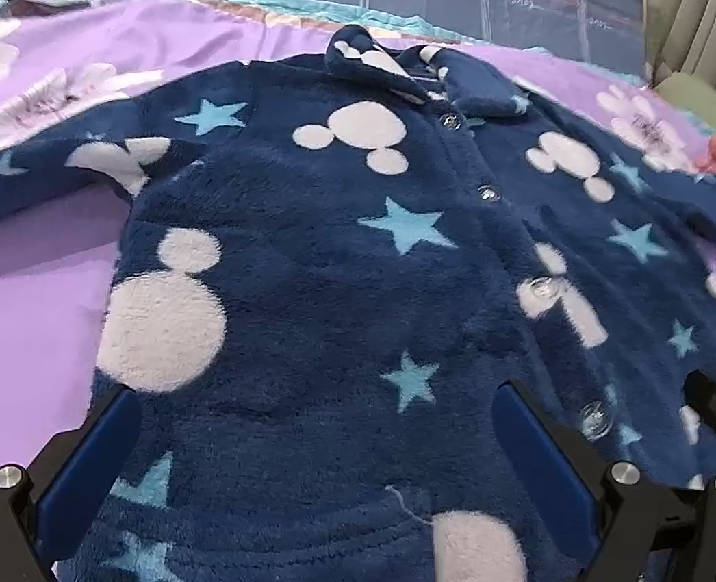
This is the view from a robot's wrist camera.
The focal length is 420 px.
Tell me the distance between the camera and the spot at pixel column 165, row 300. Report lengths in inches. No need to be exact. 7 in
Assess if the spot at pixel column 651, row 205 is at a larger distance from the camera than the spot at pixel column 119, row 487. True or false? True
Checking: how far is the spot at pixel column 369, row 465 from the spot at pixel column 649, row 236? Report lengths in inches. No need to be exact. 11 in
